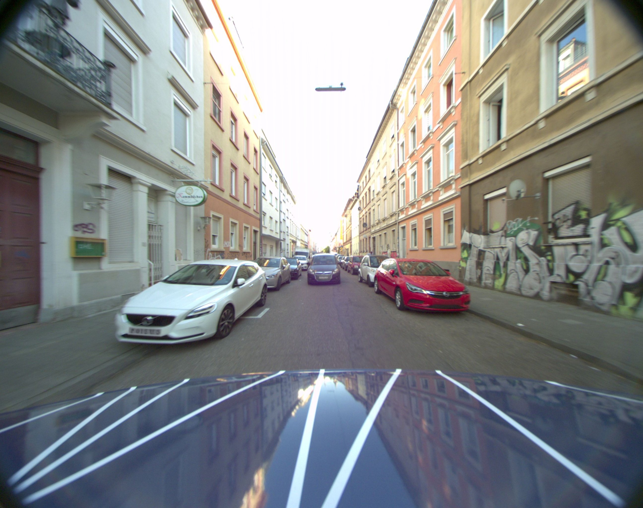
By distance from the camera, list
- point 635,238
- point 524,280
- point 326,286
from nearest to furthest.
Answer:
point 635,238, point 524,280, point 326,286

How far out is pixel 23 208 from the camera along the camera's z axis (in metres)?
4.52

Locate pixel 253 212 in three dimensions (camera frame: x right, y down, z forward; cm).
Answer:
(-545, -342, 1769)

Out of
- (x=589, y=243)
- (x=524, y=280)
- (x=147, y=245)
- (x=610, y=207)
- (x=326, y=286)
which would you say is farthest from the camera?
(x=326, y=286)

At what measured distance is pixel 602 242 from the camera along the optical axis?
5051 mm

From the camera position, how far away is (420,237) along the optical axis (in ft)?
48.2

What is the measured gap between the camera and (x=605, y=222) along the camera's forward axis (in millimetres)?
5006

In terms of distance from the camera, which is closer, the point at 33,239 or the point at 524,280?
the point at 33,239

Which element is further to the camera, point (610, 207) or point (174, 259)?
point (174, 259)

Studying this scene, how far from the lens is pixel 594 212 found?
5237 mm

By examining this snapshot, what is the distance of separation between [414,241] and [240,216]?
12.2 meters

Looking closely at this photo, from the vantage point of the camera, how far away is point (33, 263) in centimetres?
463

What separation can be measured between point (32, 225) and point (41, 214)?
0.28 m

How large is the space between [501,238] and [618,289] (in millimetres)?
3720

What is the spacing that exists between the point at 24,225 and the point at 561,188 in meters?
12.6

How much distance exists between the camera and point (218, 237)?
40.3 feet

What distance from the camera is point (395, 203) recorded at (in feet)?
65.4

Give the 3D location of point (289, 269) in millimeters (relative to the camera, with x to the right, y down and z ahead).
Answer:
(-1829, 714, 12277)

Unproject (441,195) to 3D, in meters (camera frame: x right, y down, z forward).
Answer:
(6.29, -3.23, 11.95)

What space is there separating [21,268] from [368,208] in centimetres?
3159

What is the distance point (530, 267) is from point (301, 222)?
166 ft

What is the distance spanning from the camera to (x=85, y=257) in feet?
17.5

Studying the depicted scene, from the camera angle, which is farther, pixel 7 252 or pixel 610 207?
pixel 610 207
